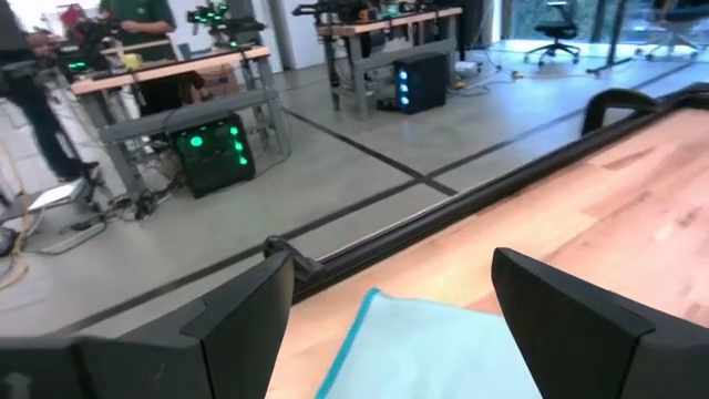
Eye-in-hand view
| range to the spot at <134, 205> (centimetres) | 242 |
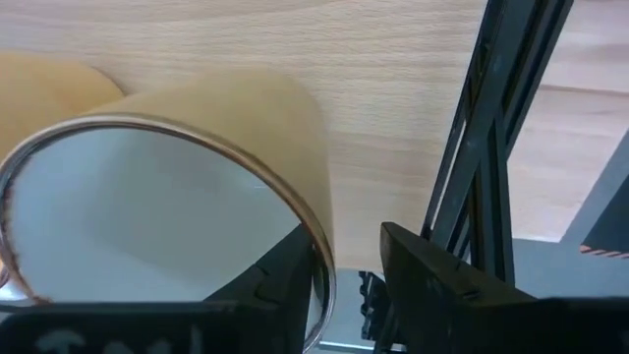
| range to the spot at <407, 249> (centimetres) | 8 |
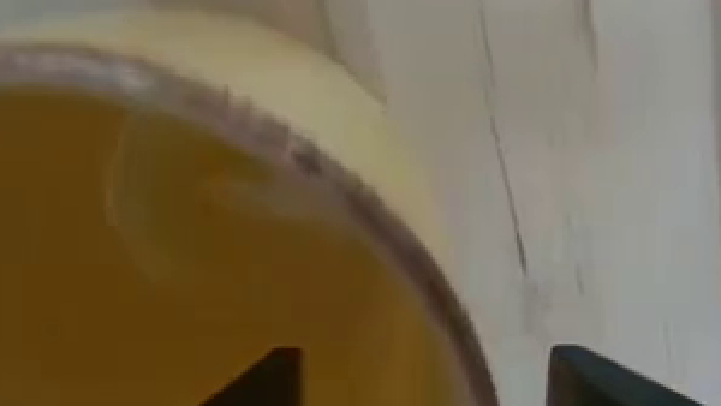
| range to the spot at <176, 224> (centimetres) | 15 |
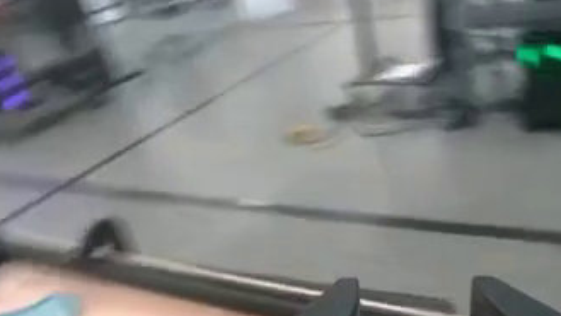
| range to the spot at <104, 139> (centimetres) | 381 |
